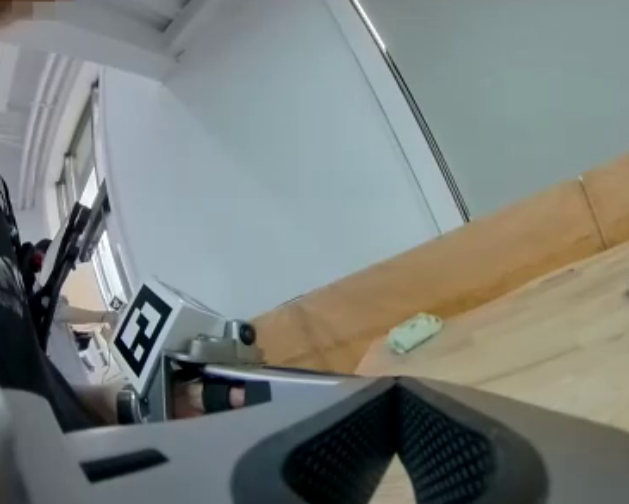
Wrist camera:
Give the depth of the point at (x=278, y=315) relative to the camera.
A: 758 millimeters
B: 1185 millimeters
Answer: B: 1185 millimeters
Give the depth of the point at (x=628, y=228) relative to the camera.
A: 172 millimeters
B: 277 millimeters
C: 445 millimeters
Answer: C: 445 millimeters
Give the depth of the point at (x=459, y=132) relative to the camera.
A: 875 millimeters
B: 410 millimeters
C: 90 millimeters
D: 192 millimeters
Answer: A: 875 millimeters
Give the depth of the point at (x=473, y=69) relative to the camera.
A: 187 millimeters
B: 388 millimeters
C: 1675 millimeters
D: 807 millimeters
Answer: D: 807 millimeters
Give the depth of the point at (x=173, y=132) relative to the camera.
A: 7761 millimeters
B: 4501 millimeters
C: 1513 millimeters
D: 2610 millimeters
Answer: C: 1513 millimeters
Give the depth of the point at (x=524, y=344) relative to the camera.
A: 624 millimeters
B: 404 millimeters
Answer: B: 404 millimeters
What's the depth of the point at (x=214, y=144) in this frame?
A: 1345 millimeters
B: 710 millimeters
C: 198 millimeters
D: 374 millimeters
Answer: A: 1345 millimeters
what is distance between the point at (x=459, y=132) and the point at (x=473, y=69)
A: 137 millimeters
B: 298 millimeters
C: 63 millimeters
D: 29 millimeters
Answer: B: 298 millimeters
